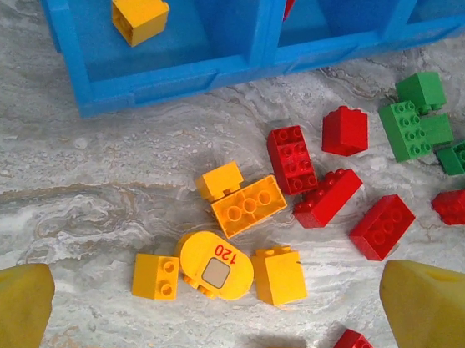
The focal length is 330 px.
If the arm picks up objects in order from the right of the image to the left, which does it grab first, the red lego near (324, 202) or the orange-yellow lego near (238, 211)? the red lego
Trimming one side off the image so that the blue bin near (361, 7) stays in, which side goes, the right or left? left
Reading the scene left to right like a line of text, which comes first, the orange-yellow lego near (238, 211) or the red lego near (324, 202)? the orange-yellow lego
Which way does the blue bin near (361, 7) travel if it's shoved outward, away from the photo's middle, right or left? right
